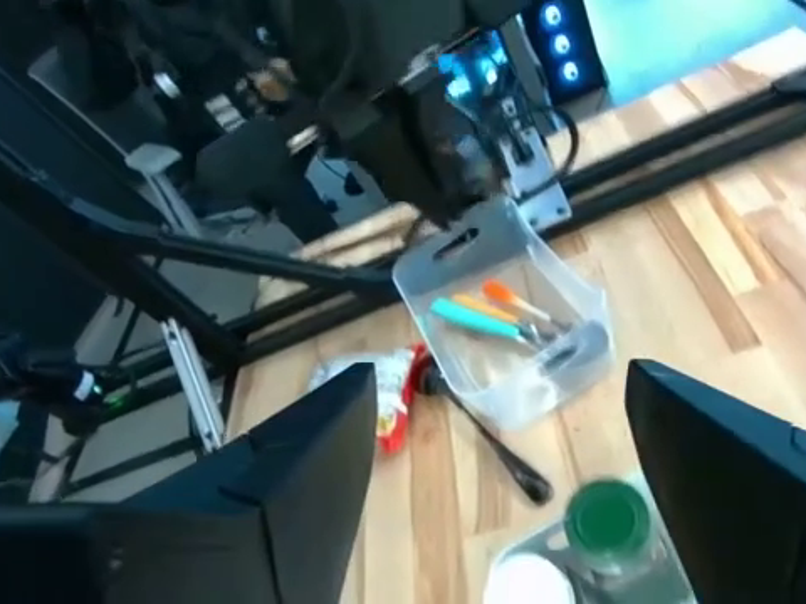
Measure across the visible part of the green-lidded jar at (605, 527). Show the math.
Actual size: about 4.2 cm
Endpoints: (565, 527), (650, 527)
Size in pixels = 650 - 565 = 85 px
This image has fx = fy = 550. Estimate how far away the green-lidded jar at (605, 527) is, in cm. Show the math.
Distance from the camera = focal length * actual size / size in pixels = 550 * 4.2 / 85 = 27.2 cm
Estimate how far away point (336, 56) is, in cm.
24.1
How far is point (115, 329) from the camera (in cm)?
285.3
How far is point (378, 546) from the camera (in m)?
0.445
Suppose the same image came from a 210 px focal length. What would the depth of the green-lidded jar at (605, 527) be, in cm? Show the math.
Distance from the camera = focal length * actual size / size in pixels = 210 * 4.2 / 85 = 10.4 cm
